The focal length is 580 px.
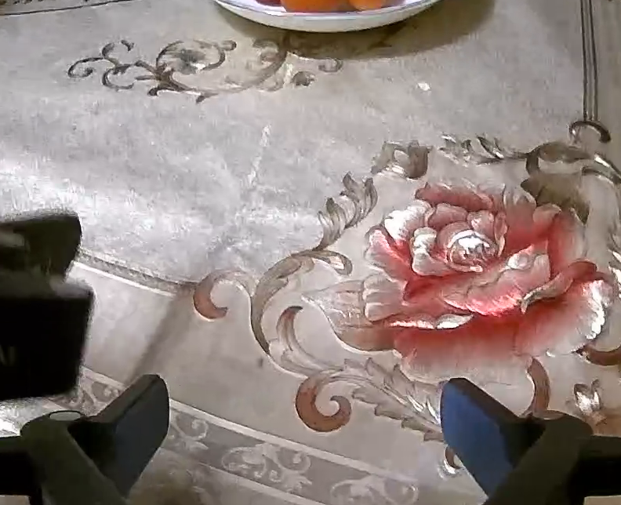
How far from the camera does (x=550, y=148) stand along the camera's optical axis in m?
0.253

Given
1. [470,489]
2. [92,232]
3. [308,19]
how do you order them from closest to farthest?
[470,489], [92,232], [308,19]

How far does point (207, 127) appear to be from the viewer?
269 millimetres

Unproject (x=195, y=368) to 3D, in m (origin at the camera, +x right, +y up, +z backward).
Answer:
(-0.040, -0.041, -0.200)

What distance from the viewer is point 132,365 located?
0.659 ft

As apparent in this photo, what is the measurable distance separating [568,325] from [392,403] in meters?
0.074

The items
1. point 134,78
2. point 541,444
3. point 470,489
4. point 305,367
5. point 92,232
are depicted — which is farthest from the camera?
point 134,78

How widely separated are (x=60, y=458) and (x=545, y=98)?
274 millimetres

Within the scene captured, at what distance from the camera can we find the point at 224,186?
0.247m

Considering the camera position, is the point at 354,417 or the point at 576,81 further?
the point at 576,81

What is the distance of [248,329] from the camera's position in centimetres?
20.8

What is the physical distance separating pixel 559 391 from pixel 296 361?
94 mm

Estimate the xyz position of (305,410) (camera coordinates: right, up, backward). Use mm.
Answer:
(-2, -53, -190)

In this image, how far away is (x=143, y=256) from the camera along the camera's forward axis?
22.7 cm

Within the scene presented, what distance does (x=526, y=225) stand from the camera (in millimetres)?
229

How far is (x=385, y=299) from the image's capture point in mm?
213

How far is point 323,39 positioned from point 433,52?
0.060m

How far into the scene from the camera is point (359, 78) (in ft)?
0.937

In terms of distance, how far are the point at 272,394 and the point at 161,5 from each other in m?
0.257

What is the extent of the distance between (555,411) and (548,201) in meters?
0.095

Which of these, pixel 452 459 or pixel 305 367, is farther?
pixel 305 367

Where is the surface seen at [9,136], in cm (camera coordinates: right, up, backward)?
(-15.6, 6.0, -26.9)
